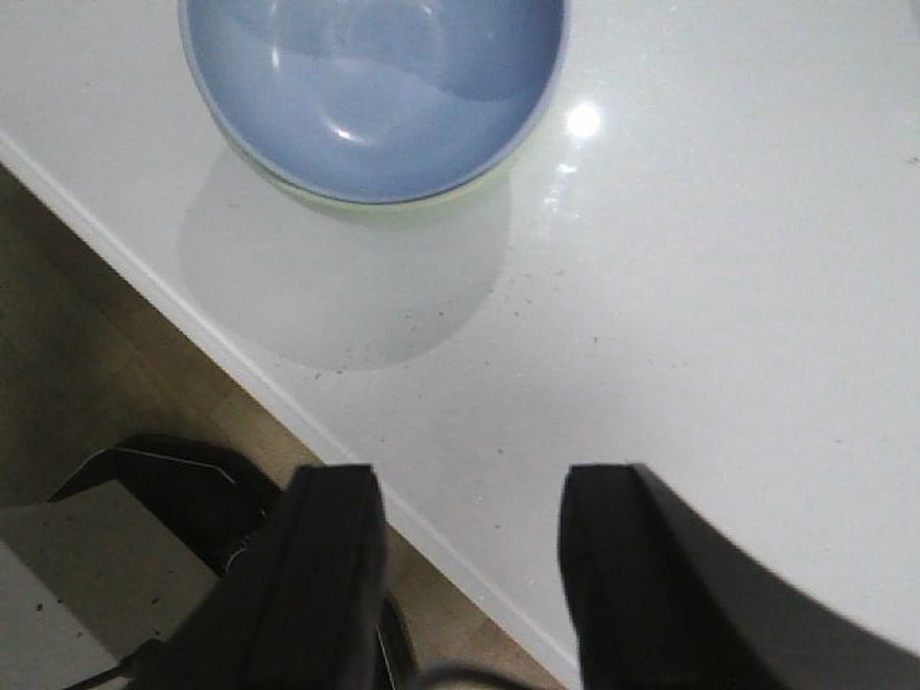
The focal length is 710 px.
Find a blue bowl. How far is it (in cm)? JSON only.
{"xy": [365, 101], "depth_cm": 30.9}
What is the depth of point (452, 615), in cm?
99.6
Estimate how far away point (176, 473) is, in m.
0.972
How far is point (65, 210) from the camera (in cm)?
31.3
